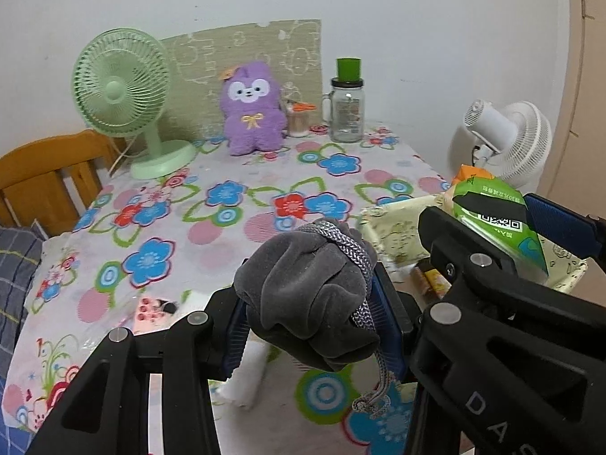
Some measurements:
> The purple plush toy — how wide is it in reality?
124 mm
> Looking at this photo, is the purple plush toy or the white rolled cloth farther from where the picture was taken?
the purple plush toy
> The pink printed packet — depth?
234 mm
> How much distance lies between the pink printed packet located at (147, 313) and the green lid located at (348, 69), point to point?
545 mm
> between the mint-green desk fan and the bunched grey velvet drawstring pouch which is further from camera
the mint-green desk fan
